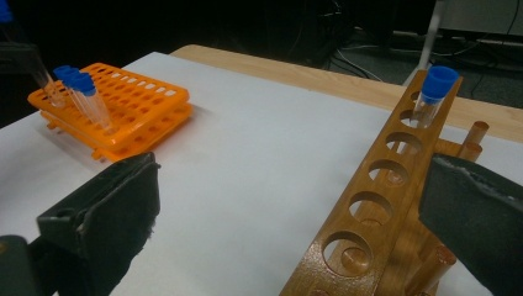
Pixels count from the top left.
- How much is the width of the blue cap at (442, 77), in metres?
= 0.014
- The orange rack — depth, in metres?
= 0.332
